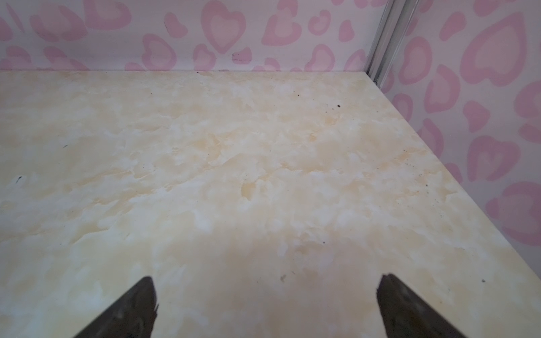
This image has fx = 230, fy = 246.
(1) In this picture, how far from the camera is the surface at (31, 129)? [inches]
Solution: 10.2 inches.
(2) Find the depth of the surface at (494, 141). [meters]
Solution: 0.276 meters.
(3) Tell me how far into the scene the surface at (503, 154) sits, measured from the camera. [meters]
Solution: 0.269 meters.
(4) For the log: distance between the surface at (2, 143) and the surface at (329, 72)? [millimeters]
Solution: 463 millimeters.
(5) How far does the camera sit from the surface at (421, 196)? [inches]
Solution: 9.6 inches.
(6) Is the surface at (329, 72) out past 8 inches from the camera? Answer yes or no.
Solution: Yes.
